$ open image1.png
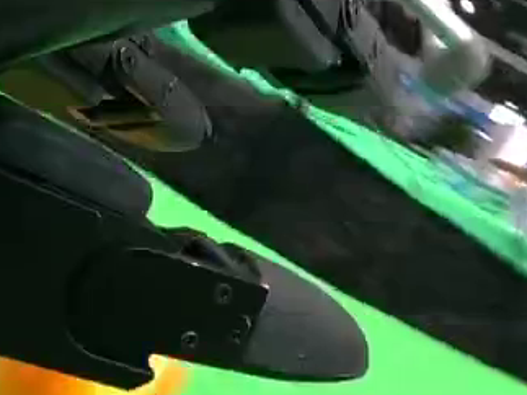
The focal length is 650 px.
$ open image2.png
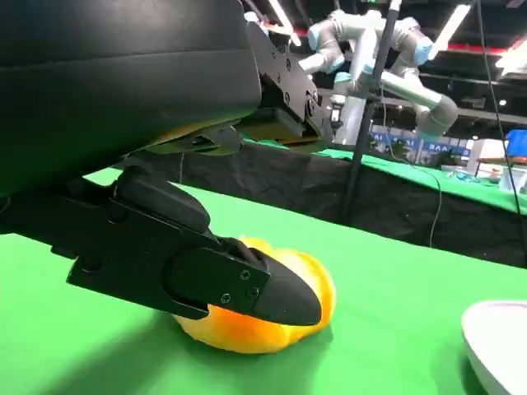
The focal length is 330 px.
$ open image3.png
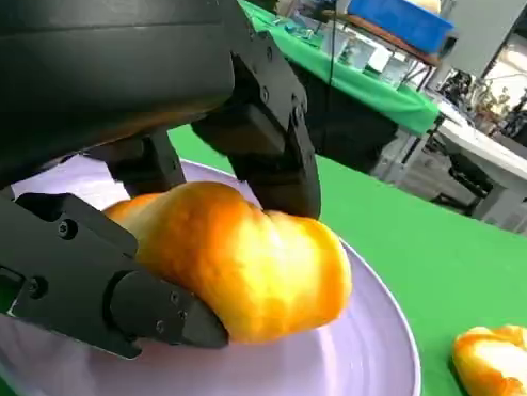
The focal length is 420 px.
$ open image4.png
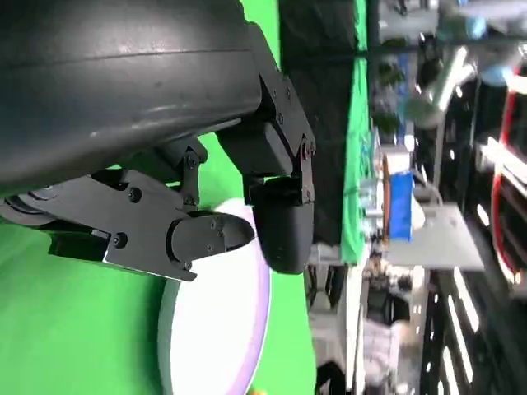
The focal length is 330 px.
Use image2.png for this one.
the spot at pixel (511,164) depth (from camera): 909 mm
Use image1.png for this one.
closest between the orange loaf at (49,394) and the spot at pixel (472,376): The orange loaf at (49,394)
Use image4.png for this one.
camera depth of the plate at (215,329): 304 mm
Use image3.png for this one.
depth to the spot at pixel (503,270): 434 mm
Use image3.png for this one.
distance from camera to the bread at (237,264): 123 mm
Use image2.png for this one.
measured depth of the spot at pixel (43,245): 254 mm
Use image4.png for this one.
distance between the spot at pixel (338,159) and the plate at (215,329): 754 mm
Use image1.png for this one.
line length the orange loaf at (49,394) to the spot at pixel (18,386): 10 mm
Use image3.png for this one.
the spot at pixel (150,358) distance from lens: 147 mm
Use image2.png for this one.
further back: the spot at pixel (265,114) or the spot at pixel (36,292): The spot at pixel (36,292)
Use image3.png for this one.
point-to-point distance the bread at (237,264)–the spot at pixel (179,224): 21 mm
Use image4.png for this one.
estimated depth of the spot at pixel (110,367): 187 mm
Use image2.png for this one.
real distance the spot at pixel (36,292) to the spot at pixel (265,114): 171 mm
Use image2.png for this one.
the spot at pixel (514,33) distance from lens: 4865 mm
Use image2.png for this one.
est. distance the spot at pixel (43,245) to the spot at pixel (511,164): 1096 mm
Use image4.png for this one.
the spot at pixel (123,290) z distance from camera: 199 mm
